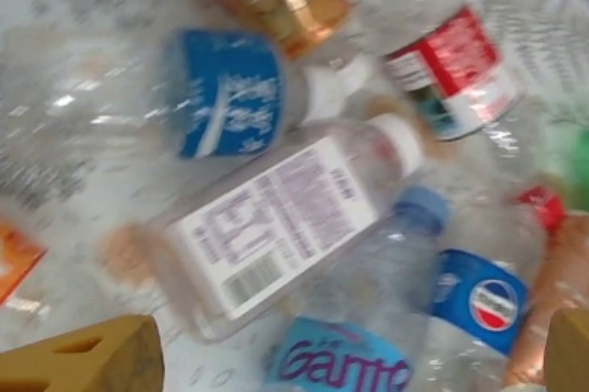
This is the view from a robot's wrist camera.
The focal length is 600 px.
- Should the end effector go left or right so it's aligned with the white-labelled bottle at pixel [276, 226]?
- Left.
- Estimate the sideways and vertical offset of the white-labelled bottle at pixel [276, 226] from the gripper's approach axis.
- 1.4 inches to the left; 4.0 inches down.
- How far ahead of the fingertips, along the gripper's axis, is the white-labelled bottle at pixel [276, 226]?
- 6.8 inches.
